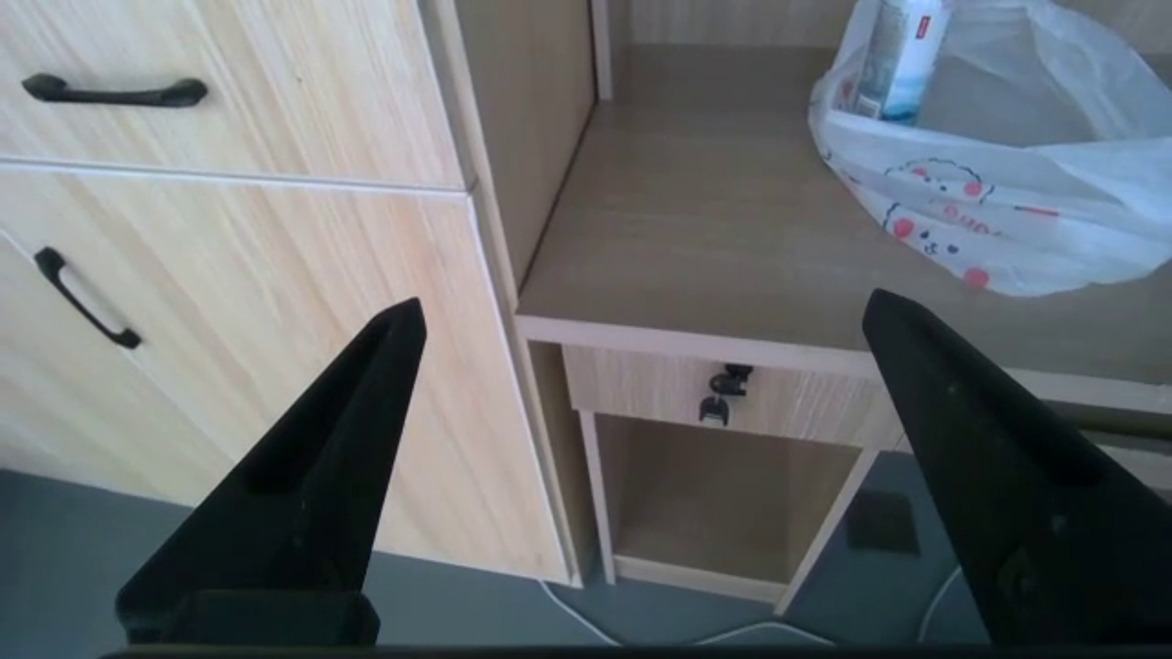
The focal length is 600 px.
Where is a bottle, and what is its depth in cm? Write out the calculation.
Pixel: (912, 30)
Edge pixels: (868, 47), (933, 65)
Size in the image = √((933 - 868)² + (65 - 47)²) = 67 px
Real size ≈ 5.0 cm
Distance from the camera = focal length · real size / size in the image = 600 · 5.0 / 67 = 44.8 cm
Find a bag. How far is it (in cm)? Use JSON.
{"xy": [1019, 189], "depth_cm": 41.1}
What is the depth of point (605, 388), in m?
0.515
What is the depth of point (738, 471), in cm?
94.2
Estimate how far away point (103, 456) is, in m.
0.841
